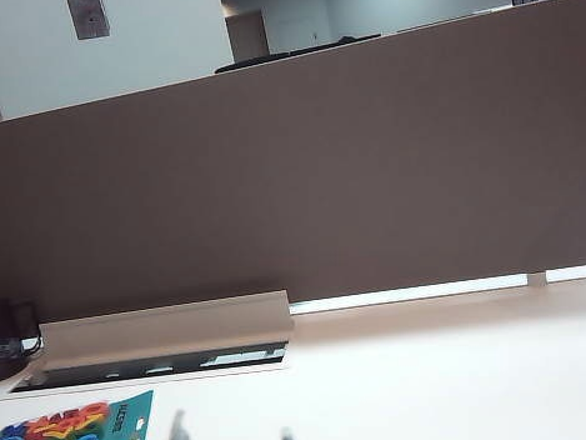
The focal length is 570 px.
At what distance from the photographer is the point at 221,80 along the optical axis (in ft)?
2.339

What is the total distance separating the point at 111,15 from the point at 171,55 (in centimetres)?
27.4

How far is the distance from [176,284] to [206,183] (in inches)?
6.17

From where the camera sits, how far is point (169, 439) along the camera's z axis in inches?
22.00

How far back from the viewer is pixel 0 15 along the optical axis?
2.026 metres

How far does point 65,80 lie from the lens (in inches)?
84.93

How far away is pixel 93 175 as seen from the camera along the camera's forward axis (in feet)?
2.532

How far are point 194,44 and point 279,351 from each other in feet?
6.564

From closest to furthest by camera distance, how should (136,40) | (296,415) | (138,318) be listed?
(296,415)
(138,318)
(136,40)

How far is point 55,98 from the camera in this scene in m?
2.141

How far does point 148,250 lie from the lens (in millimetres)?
793

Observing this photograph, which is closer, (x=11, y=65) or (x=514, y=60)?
(x=514, y=60)

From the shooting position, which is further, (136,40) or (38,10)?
(136,40)

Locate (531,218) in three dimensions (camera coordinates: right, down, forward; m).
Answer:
(0.295, -0.002, 0.710)

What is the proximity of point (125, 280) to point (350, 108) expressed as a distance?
1.307 feet

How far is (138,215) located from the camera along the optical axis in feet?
2.557

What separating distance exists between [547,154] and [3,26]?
6.547 feet

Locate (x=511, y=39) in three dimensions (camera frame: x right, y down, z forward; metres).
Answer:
(0.249, -0.206, 0.656)

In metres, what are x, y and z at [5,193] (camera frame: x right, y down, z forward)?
(-0.403, -0.038, 0.796)

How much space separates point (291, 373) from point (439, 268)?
0.805 feet

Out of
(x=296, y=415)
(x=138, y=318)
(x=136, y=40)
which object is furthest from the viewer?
(x=136, y=40)

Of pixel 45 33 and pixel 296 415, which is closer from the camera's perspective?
pixel 296 415

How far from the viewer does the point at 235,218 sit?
0.762 m
